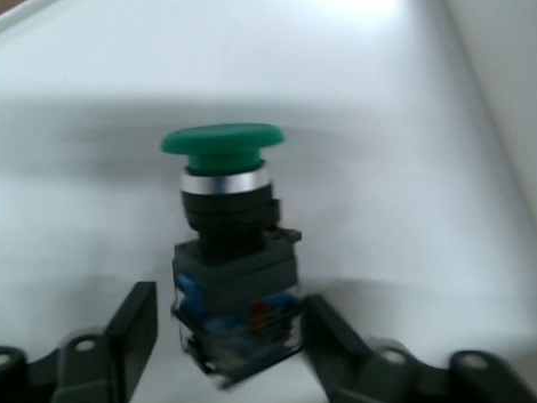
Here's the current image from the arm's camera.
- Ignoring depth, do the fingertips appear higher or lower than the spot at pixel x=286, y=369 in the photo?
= higher
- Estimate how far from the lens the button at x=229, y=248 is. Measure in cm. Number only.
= 14.5
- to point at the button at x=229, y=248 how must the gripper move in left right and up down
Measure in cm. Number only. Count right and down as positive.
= -0.1, -2.9
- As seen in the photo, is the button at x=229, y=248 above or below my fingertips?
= above
